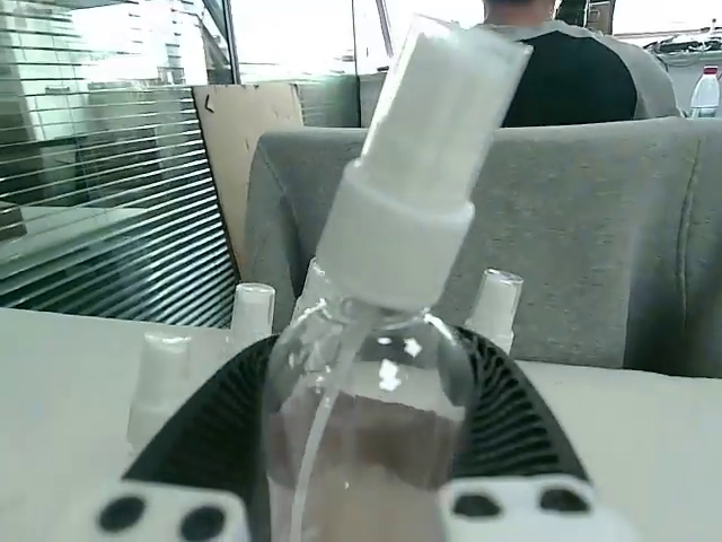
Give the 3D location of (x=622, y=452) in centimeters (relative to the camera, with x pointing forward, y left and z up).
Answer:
(36.4, -18.0, -12.9)

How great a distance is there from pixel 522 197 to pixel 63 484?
0.392 meters

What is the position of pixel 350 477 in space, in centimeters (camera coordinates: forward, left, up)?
(9.3, 0.4, -3.8)

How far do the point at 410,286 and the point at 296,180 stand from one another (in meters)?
0.433

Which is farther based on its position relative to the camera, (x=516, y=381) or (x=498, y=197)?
(x=498, y=197)

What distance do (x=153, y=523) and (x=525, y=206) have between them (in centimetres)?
40.6

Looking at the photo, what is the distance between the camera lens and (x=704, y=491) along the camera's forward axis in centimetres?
32.8

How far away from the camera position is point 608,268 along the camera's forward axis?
1.429 ft

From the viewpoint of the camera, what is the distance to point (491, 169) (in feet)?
1.406

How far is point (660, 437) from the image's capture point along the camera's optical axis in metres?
0.377

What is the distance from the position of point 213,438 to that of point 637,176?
1.360 ft

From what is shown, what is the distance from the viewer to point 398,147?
0.255 feet

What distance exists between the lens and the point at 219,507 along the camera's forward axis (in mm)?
73

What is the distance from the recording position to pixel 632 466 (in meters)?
0.351

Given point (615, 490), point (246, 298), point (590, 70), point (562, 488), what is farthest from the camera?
point (590, 70)

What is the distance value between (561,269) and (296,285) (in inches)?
10.71

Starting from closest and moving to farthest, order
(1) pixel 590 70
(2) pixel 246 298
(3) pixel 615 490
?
(2) pixel 246 298
(3) pixel 615 490
(1) pixel 590 70

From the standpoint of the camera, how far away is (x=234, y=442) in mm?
93

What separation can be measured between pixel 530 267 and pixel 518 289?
22.6 centimetres

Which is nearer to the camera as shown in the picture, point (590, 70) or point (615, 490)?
point (615, 490)

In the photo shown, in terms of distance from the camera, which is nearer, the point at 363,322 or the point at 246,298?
the point at 363,322

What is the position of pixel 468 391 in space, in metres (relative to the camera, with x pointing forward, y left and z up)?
(0.100, -0.019, -0.024)

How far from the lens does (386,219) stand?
0.266ft
